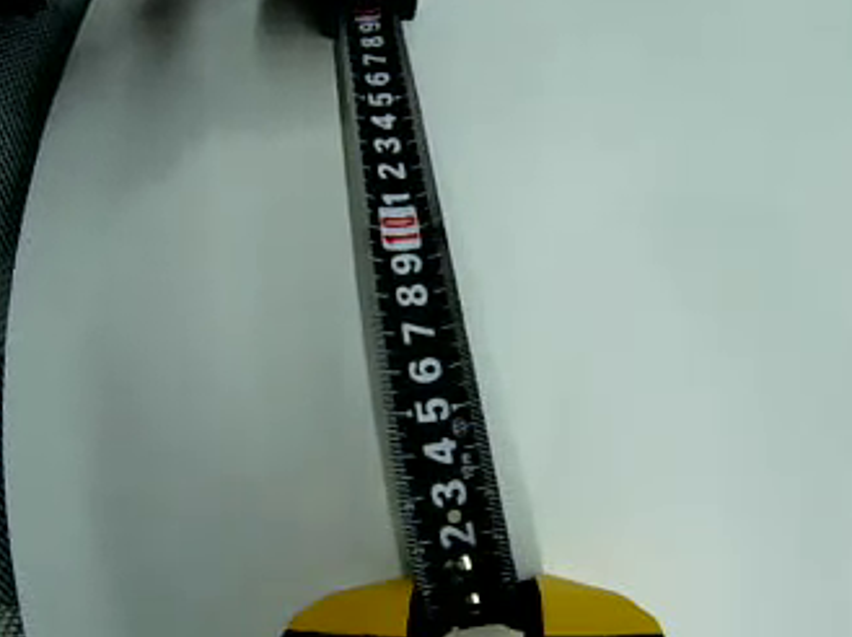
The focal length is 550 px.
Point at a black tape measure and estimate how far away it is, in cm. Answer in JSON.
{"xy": [436, 451], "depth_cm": 11.6}
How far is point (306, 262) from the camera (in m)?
0.156
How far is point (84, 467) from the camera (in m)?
0.136
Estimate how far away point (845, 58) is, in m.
0.182
